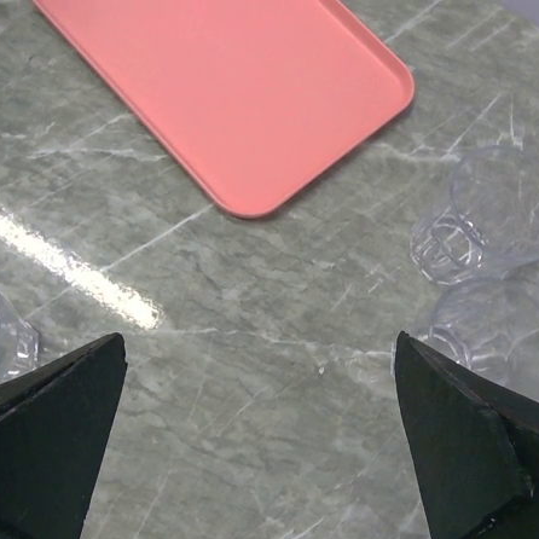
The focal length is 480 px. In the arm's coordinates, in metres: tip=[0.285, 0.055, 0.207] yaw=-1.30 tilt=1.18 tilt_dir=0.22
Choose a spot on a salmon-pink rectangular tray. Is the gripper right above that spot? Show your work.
Salmon-pink rectangular tray: pixel (258, 91)
Where the gripper would land: (234, 396)
Offset right in the picture ~ 0.012 m
Offset up in the picture ~ 0.257 m
Picture right, in the arm's axes = (cos(yaw), sin(yaw)) = (cos(-1.30), sin(-1.30)) = (0.267, -0.964)
Picture up, in the arm's axes = (-sin(yaw), cos(yaw)) = (0.964, 0.267)
Move = offset right * picture right + offset up * picture up = 0.012 * (0.267, -0.964) + 0.257 * (0.964, 0.267) = (0.251, 0.057) m
Goal = tip + move = (0.285, 0.055) + (0.251, 0.057) = (0.536, 0.112) m
Length of the move = sqrt(0.251**2 + 0.057**2) = 0.257 m
Lined up (within 0.02 m)? 0.257 >= 0.02, so no
